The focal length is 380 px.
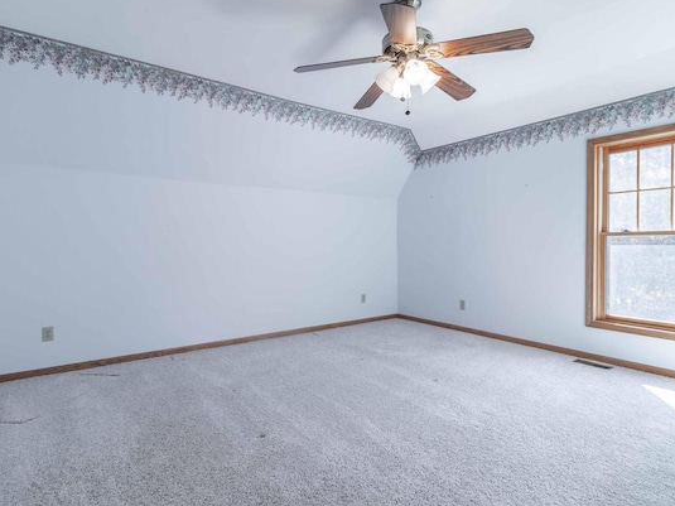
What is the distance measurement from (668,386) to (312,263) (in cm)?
338

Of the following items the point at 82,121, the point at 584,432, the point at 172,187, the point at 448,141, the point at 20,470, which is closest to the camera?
the point at 20,470

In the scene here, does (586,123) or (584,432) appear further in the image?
(586,123)

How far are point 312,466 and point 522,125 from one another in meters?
3.67

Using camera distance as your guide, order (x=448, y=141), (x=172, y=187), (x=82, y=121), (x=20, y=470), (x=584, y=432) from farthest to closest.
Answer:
(x=448, y=141) > (x=172, y=187) > (x=82, y=121) > (x=584, y=432) > (x=20, y=470)

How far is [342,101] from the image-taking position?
3.49 meters

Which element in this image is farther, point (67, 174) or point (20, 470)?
point (67, 174)

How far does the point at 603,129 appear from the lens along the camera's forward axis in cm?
331

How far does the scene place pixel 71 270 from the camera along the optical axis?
3.16 meters

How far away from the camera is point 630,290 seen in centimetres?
330

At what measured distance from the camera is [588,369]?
3.15 metres

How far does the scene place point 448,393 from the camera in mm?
2677

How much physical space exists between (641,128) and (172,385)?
4269mm

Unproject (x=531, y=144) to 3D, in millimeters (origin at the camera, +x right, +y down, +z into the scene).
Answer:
(1978, -1104, 3819)

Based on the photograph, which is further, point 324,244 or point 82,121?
point 324,244

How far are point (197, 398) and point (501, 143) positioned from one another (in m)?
3.79

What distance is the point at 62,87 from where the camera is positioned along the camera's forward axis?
271cm

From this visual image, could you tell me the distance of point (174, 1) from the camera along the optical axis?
2.07 meters

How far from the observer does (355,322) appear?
4.93m

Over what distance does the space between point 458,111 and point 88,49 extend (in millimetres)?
3128

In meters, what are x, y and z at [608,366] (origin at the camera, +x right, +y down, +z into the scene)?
(2.32, 0.97, 3.21)

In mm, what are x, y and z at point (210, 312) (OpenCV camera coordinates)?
(-1289, 601, 3864)

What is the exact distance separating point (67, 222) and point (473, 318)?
4.12m
